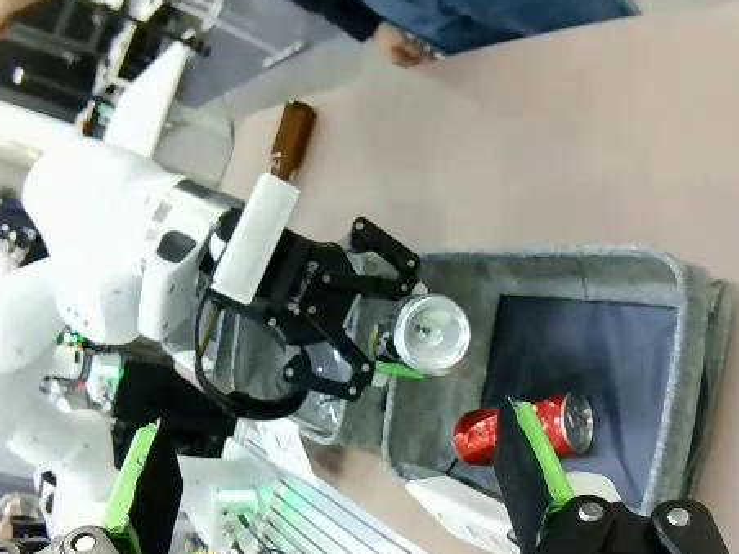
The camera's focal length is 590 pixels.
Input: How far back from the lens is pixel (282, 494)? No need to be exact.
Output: 101 cm
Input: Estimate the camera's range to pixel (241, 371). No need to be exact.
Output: 83 cm
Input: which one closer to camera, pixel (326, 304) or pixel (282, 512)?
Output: Pixel (326, 304)
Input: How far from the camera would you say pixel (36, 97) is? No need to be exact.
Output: 507 cm
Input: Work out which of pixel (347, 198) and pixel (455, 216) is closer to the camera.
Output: Pixel (455, 216)
